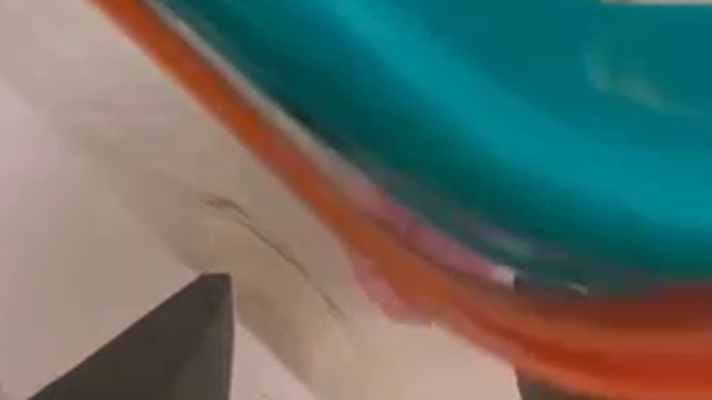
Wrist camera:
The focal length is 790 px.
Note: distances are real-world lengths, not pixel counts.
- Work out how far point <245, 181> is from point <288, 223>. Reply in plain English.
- Roughly 1.1 cm in a straight line.
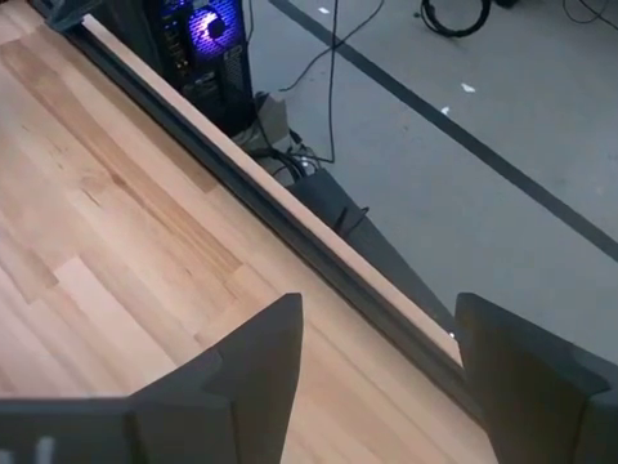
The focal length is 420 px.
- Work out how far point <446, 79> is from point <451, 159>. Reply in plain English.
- Roughly 40.3 cm in a straight line.
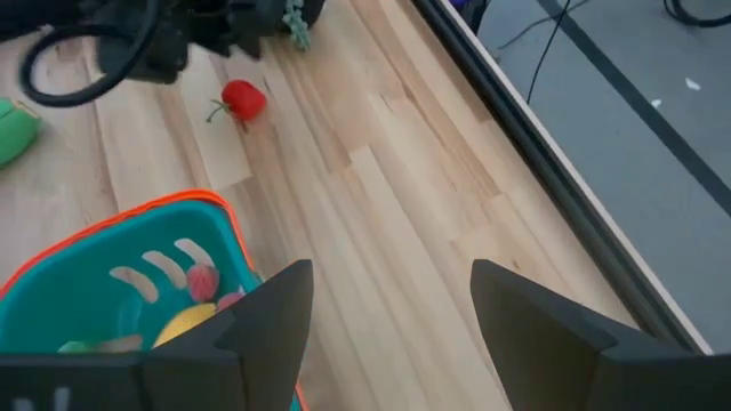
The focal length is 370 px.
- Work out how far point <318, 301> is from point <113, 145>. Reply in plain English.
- Roughly 28.0 cm in a straight line.
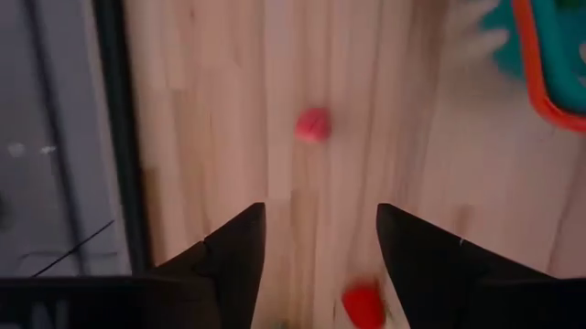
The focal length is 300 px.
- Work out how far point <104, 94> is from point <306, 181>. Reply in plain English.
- Roughly 20.6 cm in a straight line.
